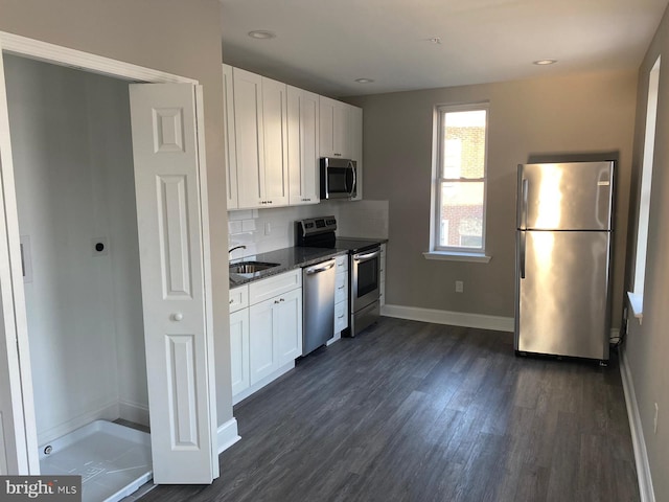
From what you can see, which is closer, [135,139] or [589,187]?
[135,139]

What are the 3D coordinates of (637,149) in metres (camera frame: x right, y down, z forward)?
(2.51, -0.85, 4.06)

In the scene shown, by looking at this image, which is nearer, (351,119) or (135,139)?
(135,139)

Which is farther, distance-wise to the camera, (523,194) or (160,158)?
(523,194)

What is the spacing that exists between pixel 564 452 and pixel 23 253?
10.7 feet

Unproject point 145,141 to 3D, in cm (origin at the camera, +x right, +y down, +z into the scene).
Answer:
(-88, -51, 228)

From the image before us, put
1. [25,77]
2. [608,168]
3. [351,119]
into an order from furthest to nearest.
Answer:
[351,119]
[608,168]
[25,77]

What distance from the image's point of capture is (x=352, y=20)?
2.91 m

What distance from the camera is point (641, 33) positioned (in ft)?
10.5

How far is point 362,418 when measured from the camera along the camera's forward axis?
3.23 metres

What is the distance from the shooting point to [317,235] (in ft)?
16.6

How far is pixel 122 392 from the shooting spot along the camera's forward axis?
325 centimetres

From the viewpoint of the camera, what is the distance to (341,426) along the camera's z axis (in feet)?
10.3

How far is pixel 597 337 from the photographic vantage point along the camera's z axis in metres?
4.03

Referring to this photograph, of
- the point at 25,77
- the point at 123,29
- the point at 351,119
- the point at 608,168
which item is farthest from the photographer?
the point at 351,119

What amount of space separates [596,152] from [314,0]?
3163 mm

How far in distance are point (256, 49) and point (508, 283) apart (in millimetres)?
3276

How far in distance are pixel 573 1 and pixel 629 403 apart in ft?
8.32

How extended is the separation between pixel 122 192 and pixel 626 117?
13.8 feet

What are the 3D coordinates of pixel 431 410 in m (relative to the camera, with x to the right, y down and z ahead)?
(0.66, 1.09, 3.35)

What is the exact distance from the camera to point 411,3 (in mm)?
2648

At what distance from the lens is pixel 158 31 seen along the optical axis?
2.29 m

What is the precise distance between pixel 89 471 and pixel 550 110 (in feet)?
15.1
